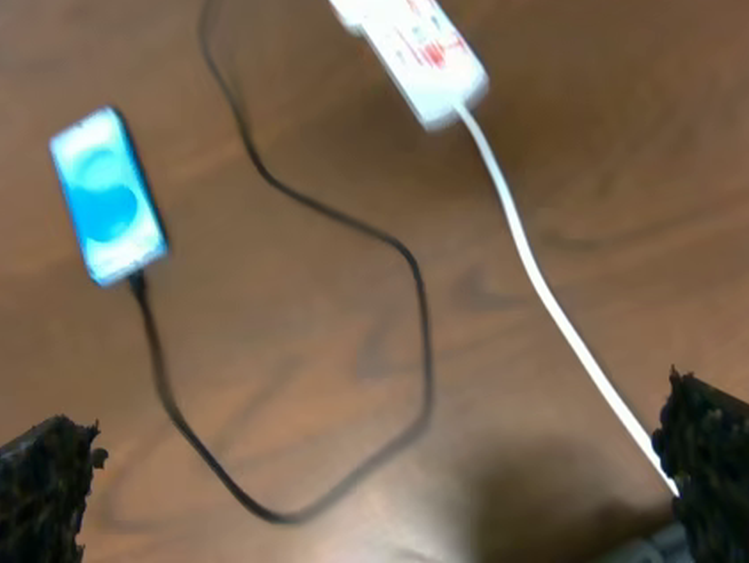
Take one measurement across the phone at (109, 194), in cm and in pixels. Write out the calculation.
True size ≈ 7.6 cm
Edge pixels: (69, 209), (145, 182)
Size in the image = sqrt((145 - 69)^2 + (209 - 182)^2) = 81 px
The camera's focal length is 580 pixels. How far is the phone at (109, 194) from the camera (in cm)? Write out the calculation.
Distance from the camera = focal length * true size / size in the image = 580 * 7.6 / 81 = 54.4 cm
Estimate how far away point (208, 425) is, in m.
0.448
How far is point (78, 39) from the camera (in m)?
0.588
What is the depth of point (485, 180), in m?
0.456
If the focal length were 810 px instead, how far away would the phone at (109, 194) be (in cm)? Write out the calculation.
Distance from the camera = focal length * true size / size in the image = 810 * 7.6 / 81 = 76.0 cm
